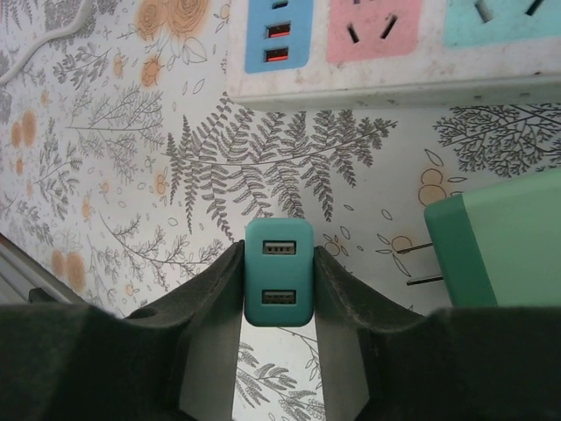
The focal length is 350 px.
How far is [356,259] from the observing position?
162 mm

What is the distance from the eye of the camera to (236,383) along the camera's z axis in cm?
21.3

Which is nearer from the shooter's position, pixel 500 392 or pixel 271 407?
pixel 500 392

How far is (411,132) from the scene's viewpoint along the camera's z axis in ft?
0.473

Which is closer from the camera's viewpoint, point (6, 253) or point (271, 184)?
point (271, 184)

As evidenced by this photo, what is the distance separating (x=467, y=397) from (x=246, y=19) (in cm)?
16.3

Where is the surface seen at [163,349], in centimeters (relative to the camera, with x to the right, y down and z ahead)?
(-1.7, 2.0, 5.0)

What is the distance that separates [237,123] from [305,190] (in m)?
0.061

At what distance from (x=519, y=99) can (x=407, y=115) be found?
4.0 centimetres

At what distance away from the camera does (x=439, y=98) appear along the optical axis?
12.5 centimetres

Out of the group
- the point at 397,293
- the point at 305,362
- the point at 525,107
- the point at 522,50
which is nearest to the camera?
the point at 522,50

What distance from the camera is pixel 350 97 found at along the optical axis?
0.445ft

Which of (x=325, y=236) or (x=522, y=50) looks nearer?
(x=522, y=50)

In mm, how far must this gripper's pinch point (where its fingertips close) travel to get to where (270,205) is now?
46

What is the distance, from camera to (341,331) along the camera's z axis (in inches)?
2.96

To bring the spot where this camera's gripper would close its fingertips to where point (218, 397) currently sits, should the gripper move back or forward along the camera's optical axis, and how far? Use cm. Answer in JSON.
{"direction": "back", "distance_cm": 5.9}

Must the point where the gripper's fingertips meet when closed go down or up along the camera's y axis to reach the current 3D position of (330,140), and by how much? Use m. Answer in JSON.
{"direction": "up", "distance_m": 0.052}

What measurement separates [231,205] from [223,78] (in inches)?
3.01

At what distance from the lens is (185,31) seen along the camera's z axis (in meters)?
0.224

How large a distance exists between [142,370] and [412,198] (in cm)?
12.5

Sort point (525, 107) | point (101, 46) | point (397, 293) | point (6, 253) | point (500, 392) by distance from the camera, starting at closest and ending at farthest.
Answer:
point (500, 392)
point (525, 107)
point (397, 293)
point (101, 46)
point (6, 253)

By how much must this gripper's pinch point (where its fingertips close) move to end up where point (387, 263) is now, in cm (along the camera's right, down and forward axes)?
(4.9, 0.5, 0.4)

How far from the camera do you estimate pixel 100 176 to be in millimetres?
297

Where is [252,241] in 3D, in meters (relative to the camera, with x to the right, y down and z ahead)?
(-0.011, 0.012, 0.127)

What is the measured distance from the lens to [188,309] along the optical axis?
79 millimetres

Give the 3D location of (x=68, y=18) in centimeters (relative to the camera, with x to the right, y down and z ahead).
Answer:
(-19.9, -17.7, 31.8)

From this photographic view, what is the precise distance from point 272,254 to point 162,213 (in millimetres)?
147
